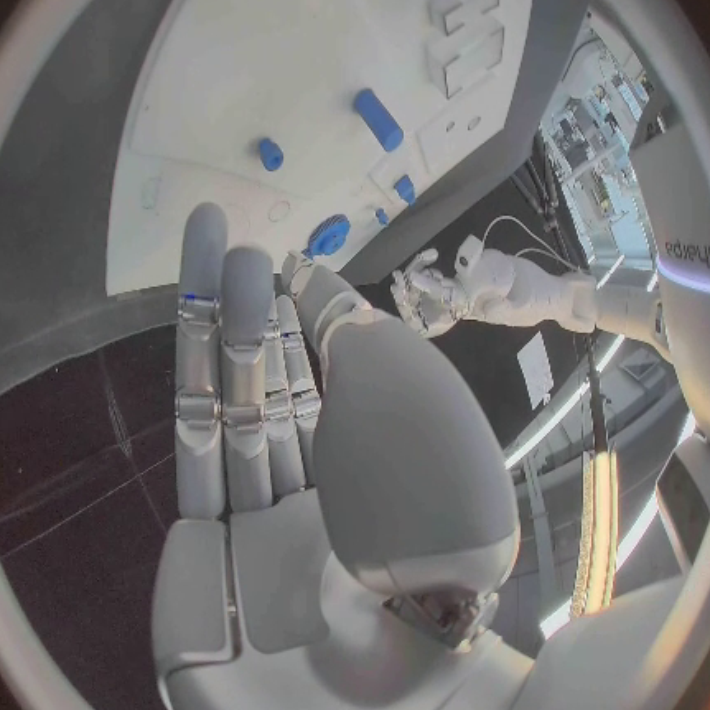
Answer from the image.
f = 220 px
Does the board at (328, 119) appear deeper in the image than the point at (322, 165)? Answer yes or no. no
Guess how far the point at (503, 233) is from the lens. 66.5 centimetres, roughly.
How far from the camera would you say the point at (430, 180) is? Roughly 31.4 centimetres.
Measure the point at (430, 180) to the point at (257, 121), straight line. My estimate is 31.3 centimetres.
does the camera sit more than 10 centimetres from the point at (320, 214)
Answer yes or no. yes
